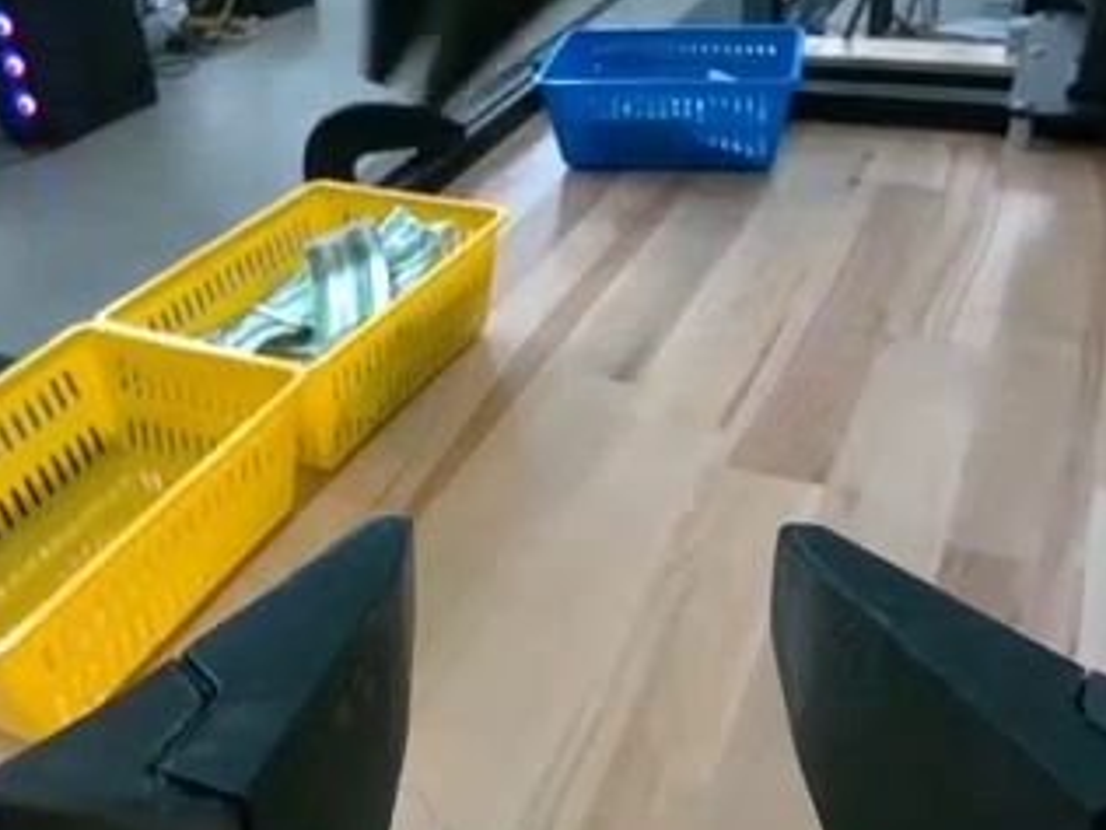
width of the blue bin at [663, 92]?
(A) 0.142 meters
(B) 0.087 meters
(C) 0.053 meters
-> A
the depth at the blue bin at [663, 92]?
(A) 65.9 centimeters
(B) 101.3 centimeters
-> A
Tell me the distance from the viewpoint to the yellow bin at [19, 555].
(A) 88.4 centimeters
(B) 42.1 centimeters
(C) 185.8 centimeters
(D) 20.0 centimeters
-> B
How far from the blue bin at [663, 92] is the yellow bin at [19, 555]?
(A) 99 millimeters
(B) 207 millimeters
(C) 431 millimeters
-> C
